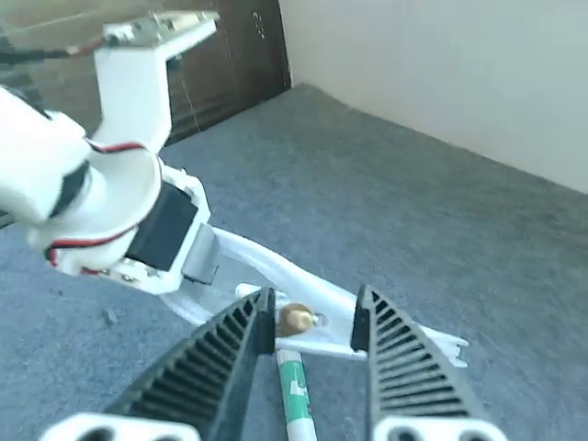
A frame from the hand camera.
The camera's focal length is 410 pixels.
the pale wall at (440,73) vs the pouch at (296,396) closest = the pouch
the pale wall at (440,73) to the surface at (41,262) straight line = 21.2 inches
camera range to the surface at (406,396) = 3.3 inches
real distance the pouch at (296,396) to the surface at (406,396) = 9.8 inches
distance from camera to the surface at (311,249) = 17.6 inches
the surface at (517,371) depth value = 12.5 inches
the surface at (278,27) depth (from camera) = 28.0 inches
